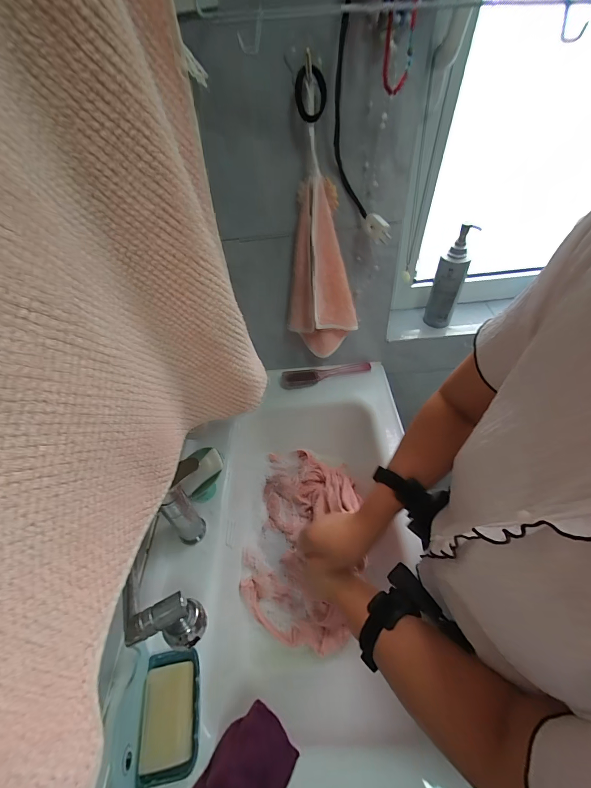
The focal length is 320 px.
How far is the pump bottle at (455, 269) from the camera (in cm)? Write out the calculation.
Opposite edges: (467, 223), (434, 328)
Real span ≈ 25.3 cm
Span in pixels = √((467 − 434)² + (328 − 223)²) = 110 px
Distance from the camera = focal length × real span ÷ span in pixels = 320 × 25.3 ÷ 110 = 73.6 cm
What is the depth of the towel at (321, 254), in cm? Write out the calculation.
Opposite edges: (302, 185), (338, 349)
Real span ≈ 33.1 cm
Span in pixels = √((338 − 302)² + (349 − 185)²) = 168 px
Distance from the camera = focal length × real span ÷ span in pixels = 320 × 33.1 ÷ 168 = 63.0 cm
